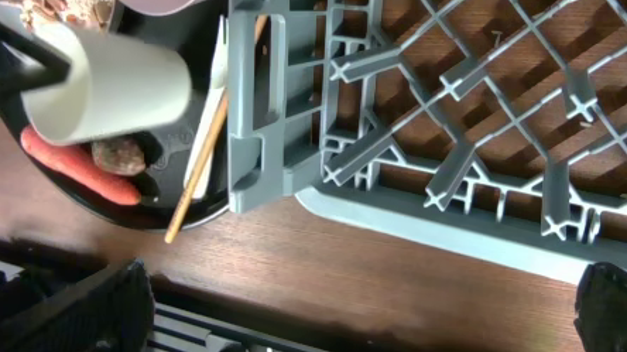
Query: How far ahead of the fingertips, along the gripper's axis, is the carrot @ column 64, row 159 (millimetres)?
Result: 288 millimetres
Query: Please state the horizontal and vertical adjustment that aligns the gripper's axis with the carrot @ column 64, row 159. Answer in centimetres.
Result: Left 27.8 centimetres / down 13.7 centimetres
